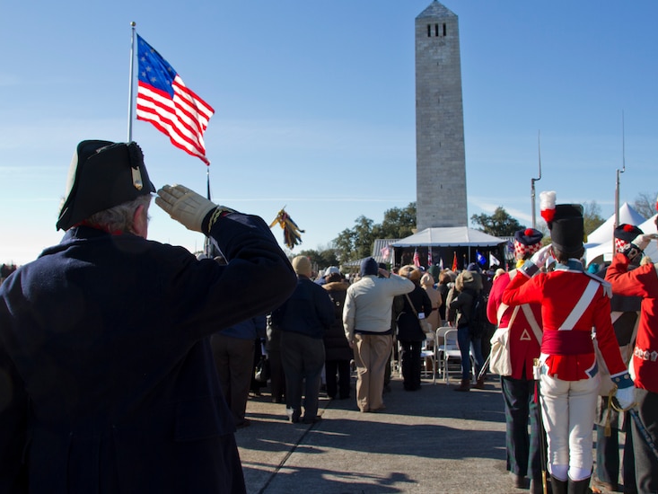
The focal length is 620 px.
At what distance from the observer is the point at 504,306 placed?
5.15 m

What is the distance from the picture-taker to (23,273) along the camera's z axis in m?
1.85

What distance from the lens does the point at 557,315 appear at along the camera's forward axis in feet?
13.6

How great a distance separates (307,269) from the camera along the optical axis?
312 inches

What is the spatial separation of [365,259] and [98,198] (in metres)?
6.82

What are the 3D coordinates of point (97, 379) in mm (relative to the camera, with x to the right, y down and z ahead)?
(-645, 369, 1727)

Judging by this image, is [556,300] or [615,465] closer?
[556,300]

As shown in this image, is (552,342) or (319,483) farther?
(319,483)

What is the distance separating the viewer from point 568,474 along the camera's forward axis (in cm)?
417

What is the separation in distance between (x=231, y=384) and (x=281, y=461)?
1551 millimetres

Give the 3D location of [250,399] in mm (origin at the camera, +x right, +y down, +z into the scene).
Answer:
(-1205, 2321, 9470)

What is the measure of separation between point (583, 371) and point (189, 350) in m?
3.05

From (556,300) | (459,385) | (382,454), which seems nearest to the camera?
(556,300)

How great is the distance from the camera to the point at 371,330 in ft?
27.1

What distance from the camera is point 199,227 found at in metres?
1.90

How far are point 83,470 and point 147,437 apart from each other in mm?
189

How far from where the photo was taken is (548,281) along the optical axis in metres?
4.19

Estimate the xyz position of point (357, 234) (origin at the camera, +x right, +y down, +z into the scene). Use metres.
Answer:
(3.52, -1.48, 76.15)

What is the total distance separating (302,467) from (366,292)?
288 cm

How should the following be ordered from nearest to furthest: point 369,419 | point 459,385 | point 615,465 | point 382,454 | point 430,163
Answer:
point 615,465, point 382,454, point 369,419, point 459,385, point 430,163

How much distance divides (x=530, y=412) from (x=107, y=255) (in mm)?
4244

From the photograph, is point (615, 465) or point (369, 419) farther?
point (369, 419)

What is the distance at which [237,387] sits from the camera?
7349 mm
